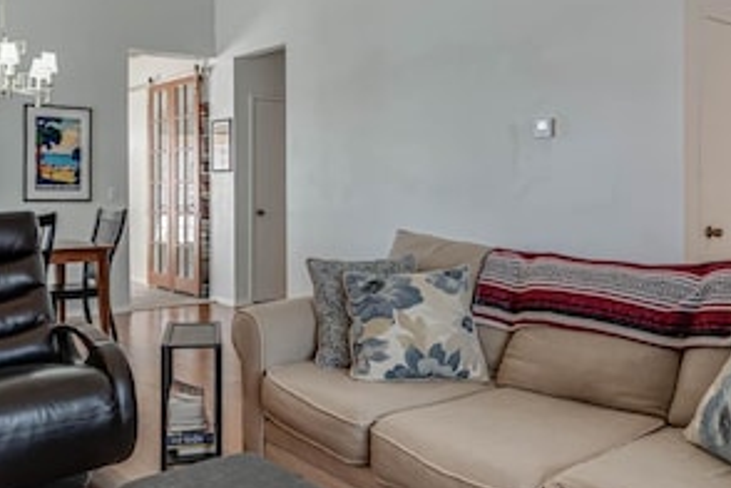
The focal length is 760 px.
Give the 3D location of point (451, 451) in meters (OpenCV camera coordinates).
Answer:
(0.22, 0.54, 2.07)

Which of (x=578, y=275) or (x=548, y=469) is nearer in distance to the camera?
(x=548, y=469)

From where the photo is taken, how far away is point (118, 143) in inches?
250

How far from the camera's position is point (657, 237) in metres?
3.64

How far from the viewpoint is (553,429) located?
2217 mm

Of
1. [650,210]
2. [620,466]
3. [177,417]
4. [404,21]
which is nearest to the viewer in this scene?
[620,466]

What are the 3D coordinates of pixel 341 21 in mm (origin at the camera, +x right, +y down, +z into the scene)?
(-177, -1584, 5307)

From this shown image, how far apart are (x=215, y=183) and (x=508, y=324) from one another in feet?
15.8

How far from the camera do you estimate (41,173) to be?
598 cm

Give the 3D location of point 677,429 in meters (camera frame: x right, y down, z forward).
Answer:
(0.87, 0.52, 2.25)

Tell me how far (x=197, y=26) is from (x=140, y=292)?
275 cm

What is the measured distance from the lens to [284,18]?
5.91m

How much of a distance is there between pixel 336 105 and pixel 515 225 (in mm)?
1787

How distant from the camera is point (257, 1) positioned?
6230 mm

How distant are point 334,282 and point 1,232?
4.79ft

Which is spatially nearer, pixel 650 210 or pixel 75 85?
pixel 650 210

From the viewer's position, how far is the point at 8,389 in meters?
2.57

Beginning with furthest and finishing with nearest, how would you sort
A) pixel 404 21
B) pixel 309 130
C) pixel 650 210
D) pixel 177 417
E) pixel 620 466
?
pixel 309 130 > pixel 404 21 > pixel 650 210 > pixel 177 417 > pixel 620 466

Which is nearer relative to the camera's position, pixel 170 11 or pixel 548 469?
pixel 548 469

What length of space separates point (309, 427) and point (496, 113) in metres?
2.37

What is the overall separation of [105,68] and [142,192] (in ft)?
7.95

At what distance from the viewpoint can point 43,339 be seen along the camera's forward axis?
10.1 feet

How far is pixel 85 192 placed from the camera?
6221mm
